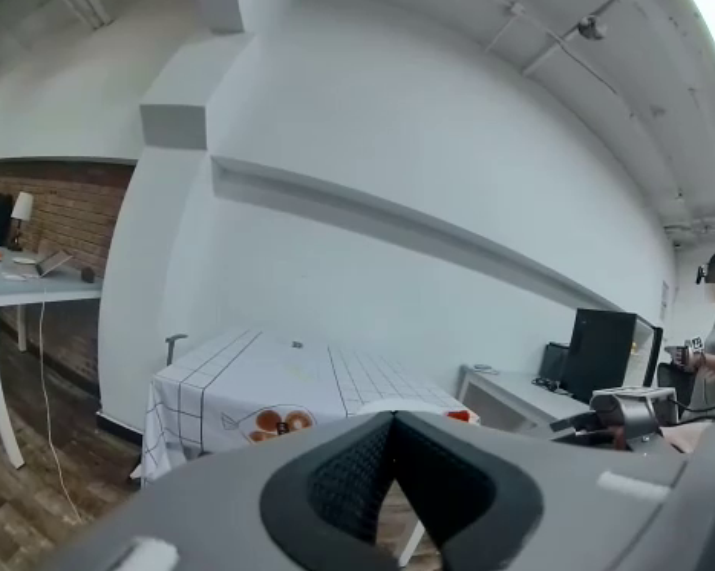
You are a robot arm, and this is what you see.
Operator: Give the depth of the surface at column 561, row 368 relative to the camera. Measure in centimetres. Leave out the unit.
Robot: 114.0
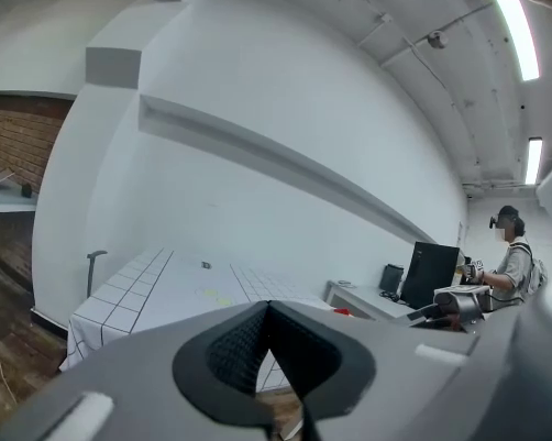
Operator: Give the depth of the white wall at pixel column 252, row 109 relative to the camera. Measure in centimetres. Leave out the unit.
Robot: 80.1
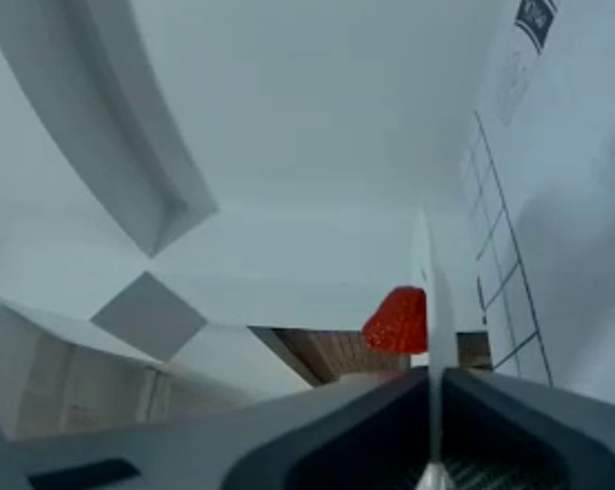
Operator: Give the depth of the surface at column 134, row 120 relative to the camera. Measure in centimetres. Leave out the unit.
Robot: 70.9
